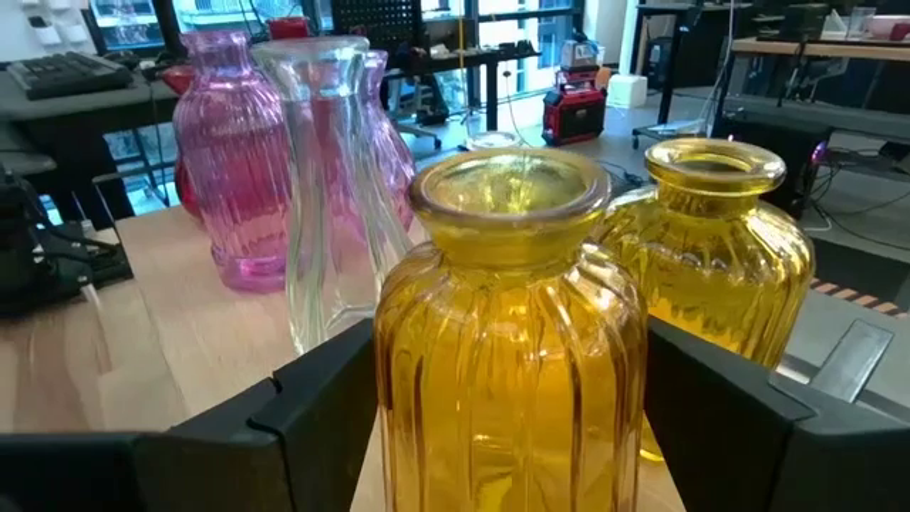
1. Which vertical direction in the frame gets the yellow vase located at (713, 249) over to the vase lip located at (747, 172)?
up
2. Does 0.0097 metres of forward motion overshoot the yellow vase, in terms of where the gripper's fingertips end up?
Nope.
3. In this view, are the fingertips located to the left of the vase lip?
Yep.
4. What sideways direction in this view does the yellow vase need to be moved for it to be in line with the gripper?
left
